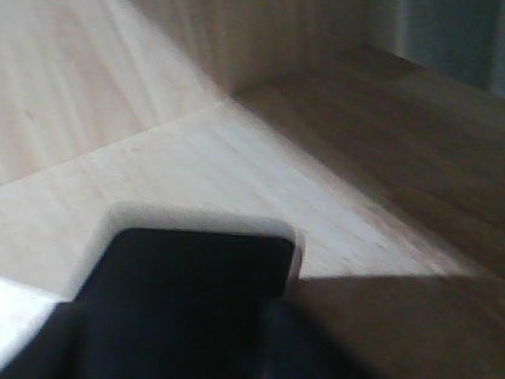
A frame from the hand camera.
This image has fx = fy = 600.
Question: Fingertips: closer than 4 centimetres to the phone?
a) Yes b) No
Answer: b) No

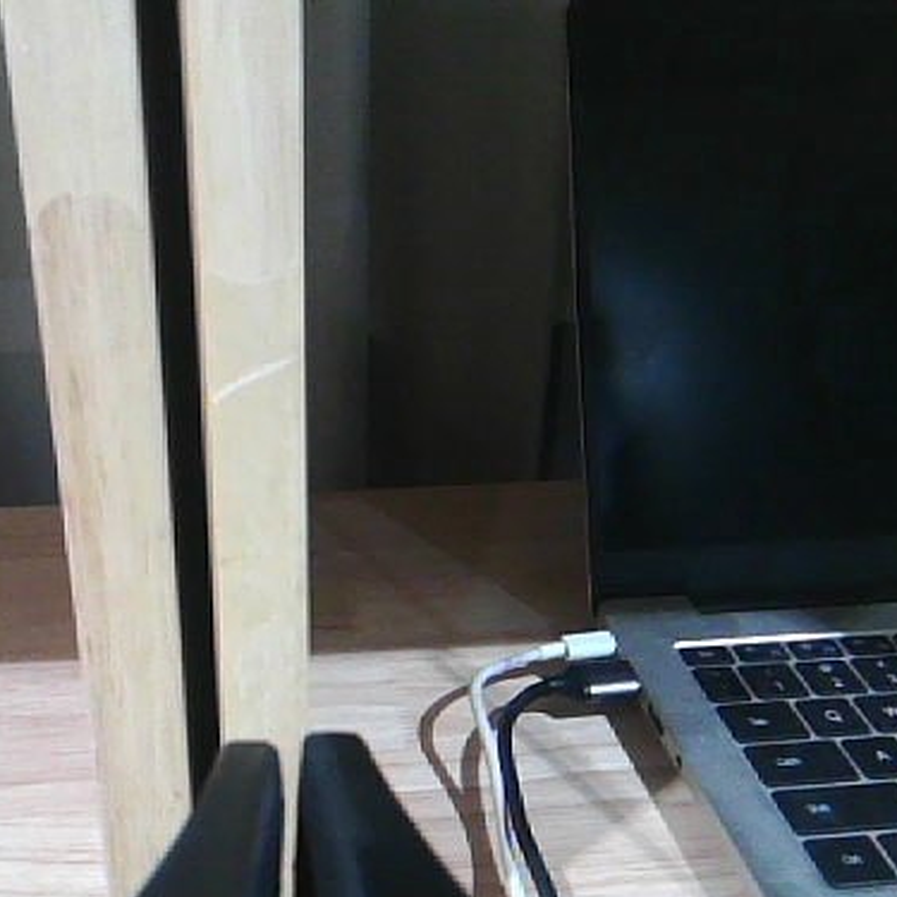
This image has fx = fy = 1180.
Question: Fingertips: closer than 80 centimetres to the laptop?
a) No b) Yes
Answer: b) Yes

